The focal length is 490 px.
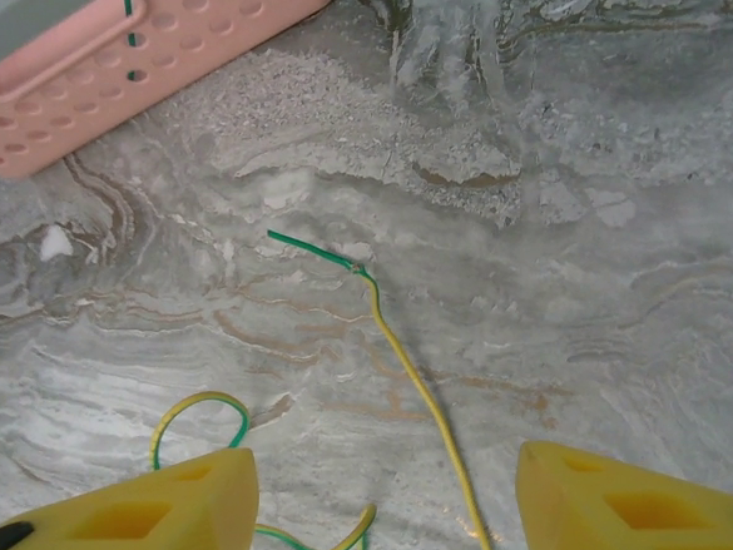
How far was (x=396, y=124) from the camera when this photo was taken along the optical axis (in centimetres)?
19.3

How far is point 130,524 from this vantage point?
0.07m

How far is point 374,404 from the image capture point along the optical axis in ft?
0.60

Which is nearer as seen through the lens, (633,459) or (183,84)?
(633,459)

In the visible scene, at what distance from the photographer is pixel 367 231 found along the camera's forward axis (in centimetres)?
19.2

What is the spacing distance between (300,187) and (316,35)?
6.7 centimetres

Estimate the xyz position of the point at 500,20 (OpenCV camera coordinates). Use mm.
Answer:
(50, -96, 183)

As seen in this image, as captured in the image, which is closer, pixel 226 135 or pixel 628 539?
pixel 628 539

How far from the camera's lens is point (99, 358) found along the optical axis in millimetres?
231

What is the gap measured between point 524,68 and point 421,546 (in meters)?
0.18

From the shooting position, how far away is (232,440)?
20.2 centimetres

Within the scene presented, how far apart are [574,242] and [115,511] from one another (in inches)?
5.88

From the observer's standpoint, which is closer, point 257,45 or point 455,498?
point 455,498

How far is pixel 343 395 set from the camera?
7.36 inches

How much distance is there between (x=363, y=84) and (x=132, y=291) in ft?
0.46

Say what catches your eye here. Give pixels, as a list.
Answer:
- yellow-green strand [411,377]

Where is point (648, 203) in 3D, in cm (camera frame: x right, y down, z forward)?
(9.3, -2.4, 15.8)

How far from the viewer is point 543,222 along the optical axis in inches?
6.65
